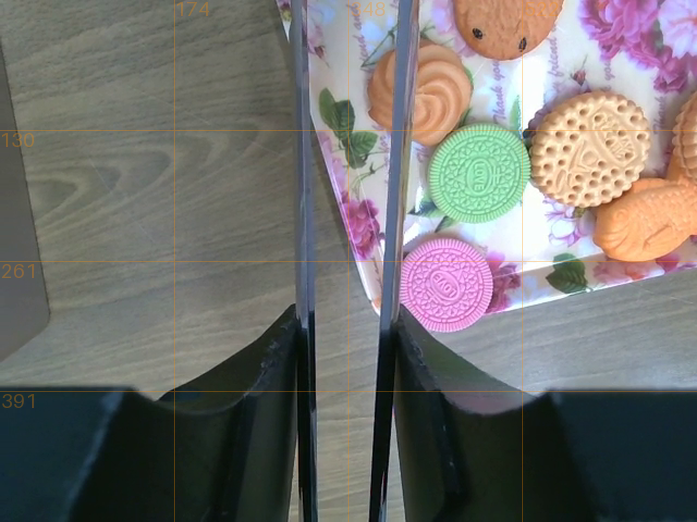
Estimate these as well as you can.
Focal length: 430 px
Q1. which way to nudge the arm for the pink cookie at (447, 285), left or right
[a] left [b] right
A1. b

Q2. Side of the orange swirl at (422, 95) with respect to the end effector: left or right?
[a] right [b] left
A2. a

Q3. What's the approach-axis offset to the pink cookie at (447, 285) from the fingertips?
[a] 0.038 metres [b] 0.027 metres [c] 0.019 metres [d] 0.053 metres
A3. a

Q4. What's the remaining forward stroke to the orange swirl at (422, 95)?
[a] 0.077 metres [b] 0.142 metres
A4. a

